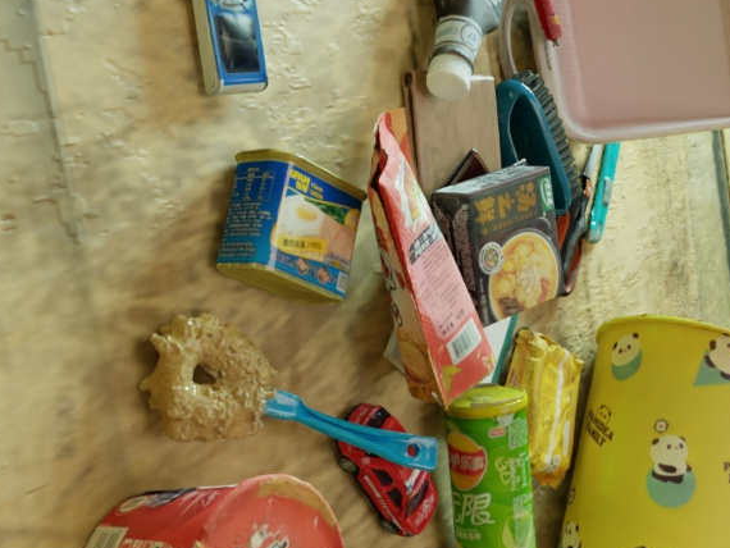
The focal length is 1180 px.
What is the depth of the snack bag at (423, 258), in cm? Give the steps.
Edges: (376, 123), (473, 386)
True span across the line of sight: about 21.1 cm
Span in the image = sqrt((473 - 376)^2 + (386 - 123)^2) = 280 px
Depth = focal length * true span / span in the image = 1180 * 21.1 / 280 = 88.9 cm
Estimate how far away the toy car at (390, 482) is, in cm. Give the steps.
Edges: (345, 413), (425, 527)
True span across the line of sight: about 10.7 cm
Span in the image = sqrt((425 - 345)^2 + (527 - 413)^2) = 139 px
Depth = focal length * true span / span in the image = 1180 * 10.7 / 139 = 90.8 cm
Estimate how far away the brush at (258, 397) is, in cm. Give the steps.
Edges: (149, 404), (436, 440)
True span across the line of sight: about 19.7 cm
Span in the image = sqrt((436 - 149)^2 + (440 - 404)^2) = 289 px
Depth = focal length * true span / span in the image = 1180 * 19.7 / 289 = 80.4 cm
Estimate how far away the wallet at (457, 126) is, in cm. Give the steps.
Edges: (423, 73), (424, 192)
True span across the line of sight: about 10.1 cm
Span in the image = sqrt((424 - 423)^2 + (192 - 73)^2) = 119 px
Depth = focal length * true span / span in the image = 1180 * 10.1 / 119 = 100.2 cm
